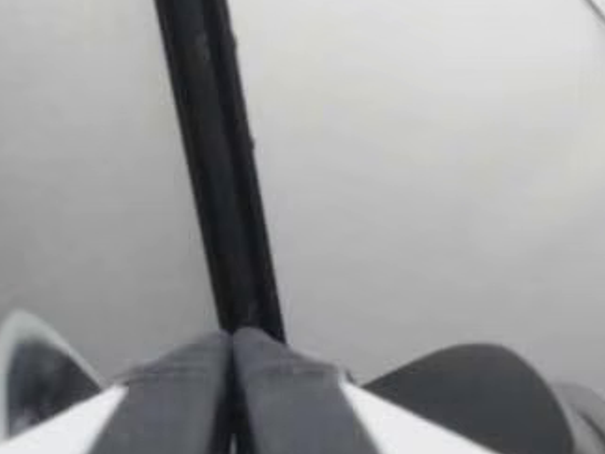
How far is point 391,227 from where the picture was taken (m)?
0.542 metres from the camera.
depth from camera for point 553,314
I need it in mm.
661 millimetres or so.
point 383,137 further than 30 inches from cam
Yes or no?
no
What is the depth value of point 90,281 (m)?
Estimated at 0.429 metres.
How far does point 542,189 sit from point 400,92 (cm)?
I get 13.3 centimetres.
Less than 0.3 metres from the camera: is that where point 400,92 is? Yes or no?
no
